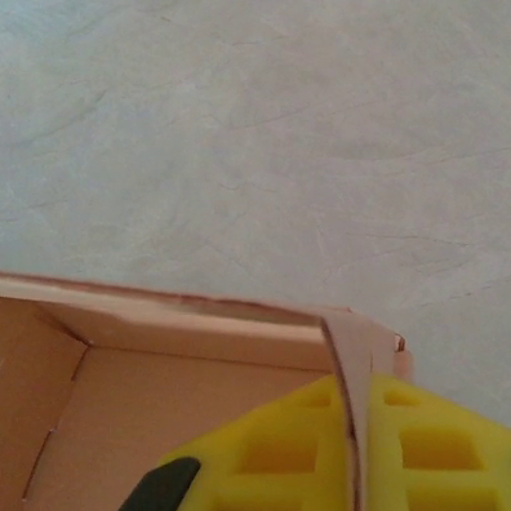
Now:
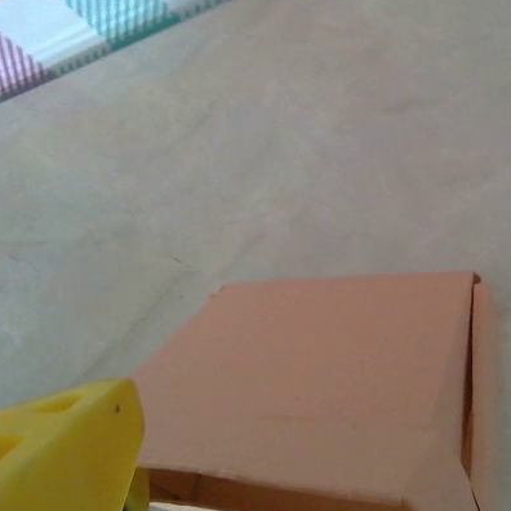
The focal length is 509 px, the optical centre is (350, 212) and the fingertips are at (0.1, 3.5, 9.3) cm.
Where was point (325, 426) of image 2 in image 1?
out of view
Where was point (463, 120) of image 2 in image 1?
[435, 184]
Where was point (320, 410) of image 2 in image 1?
out of view
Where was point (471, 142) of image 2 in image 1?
[443, 214]
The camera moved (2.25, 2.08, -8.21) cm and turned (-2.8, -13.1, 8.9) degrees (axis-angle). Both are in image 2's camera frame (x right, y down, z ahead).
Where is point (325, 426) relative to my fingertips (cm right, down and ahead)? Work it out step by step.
Match in image 1: out of view, so can't triangulate
Estimated depth ≈ 17.2 cm
Right of the camera = (x - centre x) * depth / focal length = (325 - 350) * 17.2 / 509 = -0.8 cm
Down from the camera = (y - centre y) * depth / focal length = (426 - 212) * 17.2 / 509 = 7.2 cm
Offset = (right, down, depth) - fingertips = (-0.8, 7.2, 17.2) - (0.1, 3.5, 9.3) = (-0.9, 3.7, 7.9) cm
Between the fingers? no
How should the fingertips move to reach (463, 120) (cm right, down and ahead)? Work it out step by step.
Match in image 1: (435, 184)
Lens distortion: small
With the camera's turn undone = (435, 184) rotated by (2.8, 13.1, -8.9) degrees = (554, 133)
Shift in x = 554 - 463 = 91 px
Pixels from centre = 554 - 350 = 204 px
Depth = (focal length * move right - pixels from centre * move ahead) / shift = (509 * 2.25 - 204 * (-8.21)) / 91 = (1145.25 - (-1674.84)) / 91 = 2820.09 / 91 = 31.0 cm
Right of the camera = (x - centre x) * depth / focal length = (463 - 350) * 31.0 / 509 = 6.9 cm
Down from the camera = (y - centre y) * depth / focal length = (120 - 212) * 31.0 / 509 = -5.6 cm
Offset = (right, down, depth) - fingertips = (6.9, -5.6, 31.0) - (0.1, 3.5, 9.3) = (6.8, -9.1, 21.7) cm
Between the fingers? no
